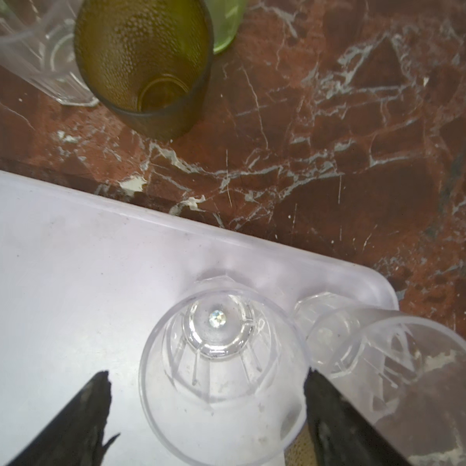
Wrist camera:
What's the left/right, up/down, in/out move that gets the jaws onto the dark olive tumbler? Use inches. Number only. Use signs: + is right and up and forward.

[-1.3, 4.0, 6.8]

How far are you from the tray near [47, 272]? Measure from the fingertips. Use inches. Number only.

7.0

